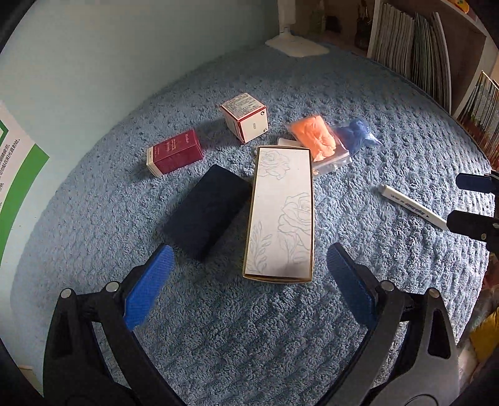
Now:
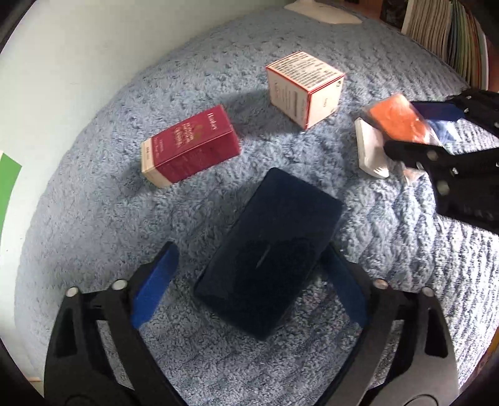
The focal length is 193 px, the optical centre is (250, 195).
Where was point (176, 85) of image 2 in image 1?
[172, 112]
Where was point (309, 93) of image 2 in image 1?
[238, 121]
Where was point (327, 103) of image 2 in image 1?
[256, 126]
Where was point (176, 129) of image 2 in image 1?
[167, 142]
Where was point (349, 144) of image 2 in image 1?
hidden
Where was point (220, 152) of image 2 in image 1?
[191, 157]
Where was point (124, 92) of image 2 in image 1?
[135, 113]
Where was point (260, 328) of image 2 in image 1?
[194, 246]
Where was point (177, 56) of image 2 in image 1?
[175, 89]
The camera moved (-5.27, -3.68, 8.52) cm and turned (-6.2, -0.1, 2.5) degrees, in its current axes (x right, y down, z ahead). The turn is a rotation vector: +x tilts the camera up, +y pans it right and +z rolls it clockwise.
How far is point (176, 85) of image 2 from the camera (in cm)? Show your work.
Match in image 1: (172, 112)
Lens distortion: too large to triangulate
Depth by eye ≈ 18.5 cm
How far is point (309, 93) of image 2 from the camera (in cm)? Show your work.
Match in image 1: (238, 121)
Lens distortion: too large to triangulate
Depth by eye ≈ 10.2 cm
